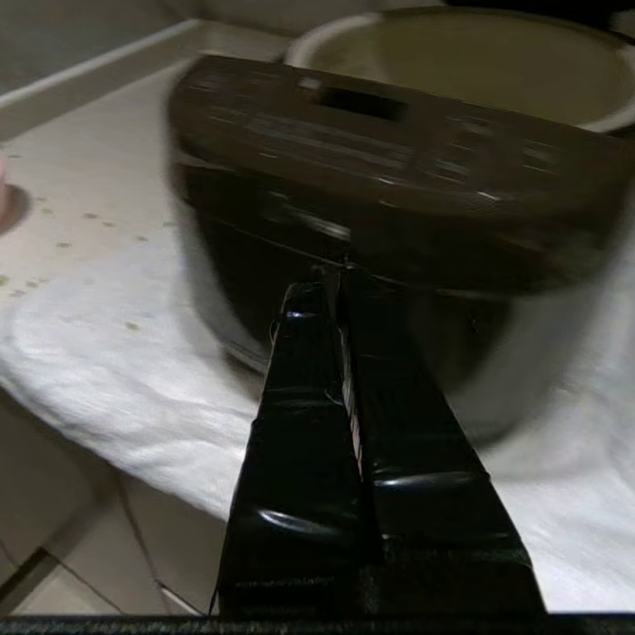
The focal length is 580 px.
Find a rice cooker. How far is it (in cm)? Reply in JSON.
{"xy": [434, 156], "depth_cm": 23.8}
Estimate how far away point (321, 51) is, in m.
0.421
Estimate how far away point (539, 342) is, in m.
0.270
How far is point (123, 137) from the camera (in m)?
0.678
